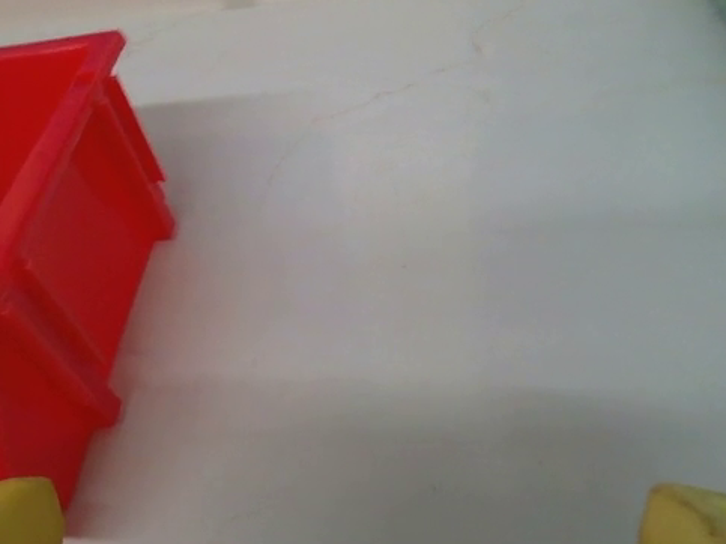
- Quick check: how far is the surface at x=95, y=275 from the surface at x=92, y=184?
- 3.2 cm
- which of the surface at x=39, y=114 and the surface at x=119, y=460 does the camera see from farther away
- the surface at x=39, y=114
- Find out if the surface at x=359, y=302 is farther than 9 cm from the camera
True or false?
- true
- Tell me the distance between the camera and the surface at x=284, y=50.
- 36.1 cm
